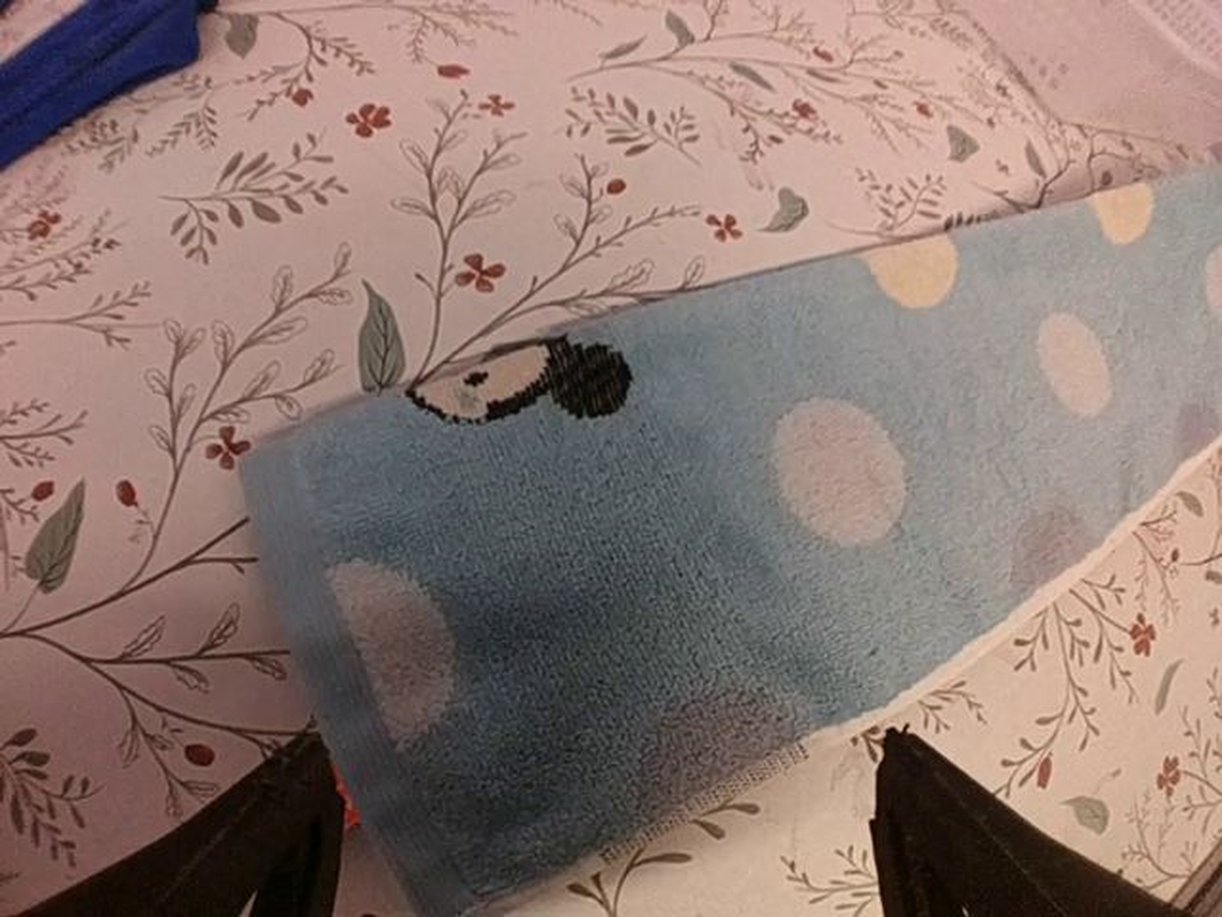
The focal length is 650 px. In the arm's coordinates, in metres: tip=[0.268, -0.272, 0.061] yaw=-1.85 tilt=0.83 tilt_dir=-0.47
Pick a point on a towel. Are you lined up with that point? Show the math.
Towel: pixel (587, 572)
Spot straight below the gripper: (565, 749)
Gap right in the image ≈ 0.005 m
Gap up in the image ≈ 0.042 m
Image right, in the arm's axes = (cos(yaw), sin(yaw)) = (cos(-1.85), sin(-1.85)) = (-0.276, -0.961)
Image up, in the arm's axes = (-sin(yaw), cos(yaw)) = (0.961, -0.276)
Move = gap right × image right + gap up × image up = 0.005 × (-0.276, -0.961) + 0.042 × (0.961, -0.276) = (0.039, -0.016) m
Target = tip + move = (0.268, -0.272) + (0.039, -0.016) = (0.307, -0.288) m
Distance to move = √(0.039² + (-0.016)²) = 0.042 m
Lined up (within 0.02 m)? 0.042 ≥ 0.02, so no
